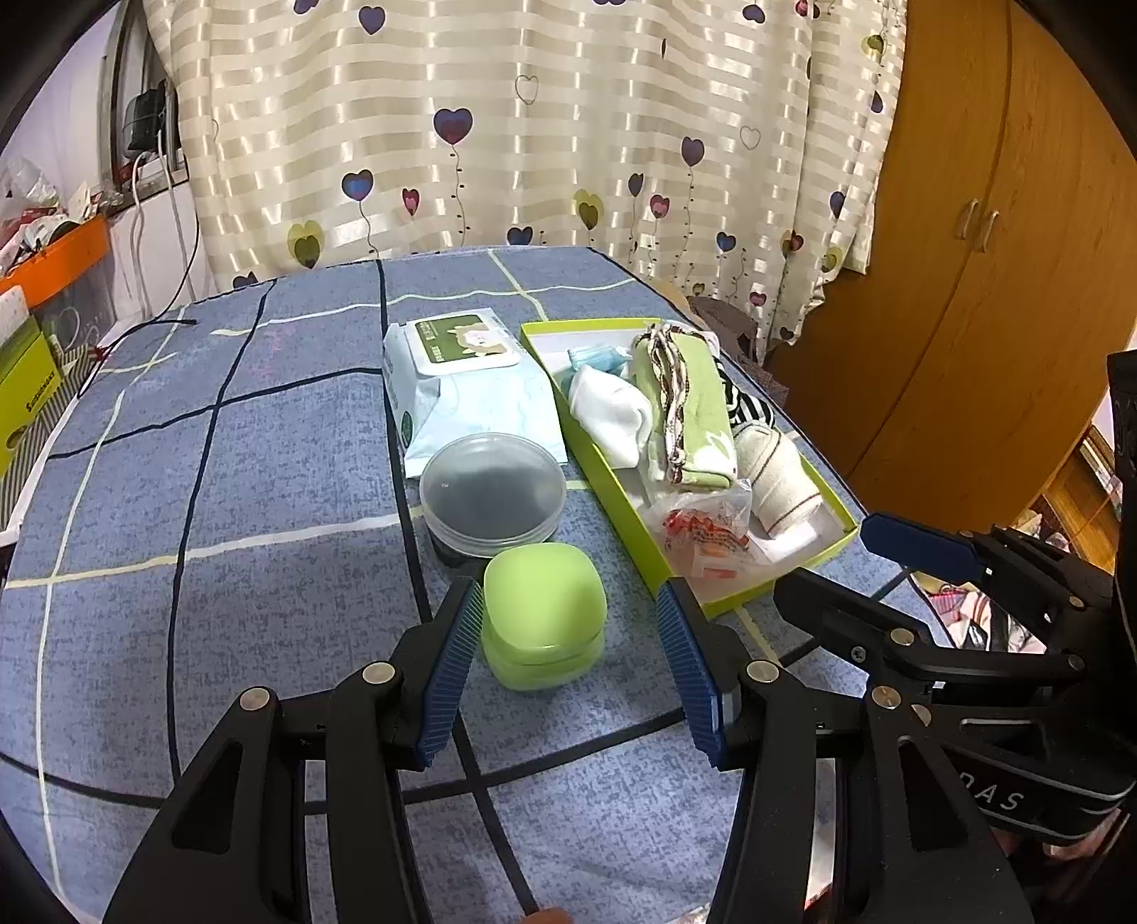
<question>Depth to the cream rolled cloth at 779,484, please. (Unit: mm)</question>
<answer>255 mm</answer>
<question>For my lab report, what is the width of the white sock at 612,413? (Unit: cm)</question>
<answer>4.0 cm</answer>
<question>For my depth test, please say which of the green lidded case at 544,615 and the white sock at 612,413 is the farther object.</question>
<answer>the white sock</answer>
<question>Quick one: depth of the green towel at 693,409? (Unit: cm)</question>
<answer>25.7 cm</answer>
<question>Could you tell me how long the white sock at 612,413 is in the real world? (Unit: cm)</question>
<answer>6.2 cm</answer>
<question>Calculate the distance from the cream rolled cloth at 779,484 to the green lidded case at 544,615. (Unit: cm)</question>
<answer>17.9 cm</answer>
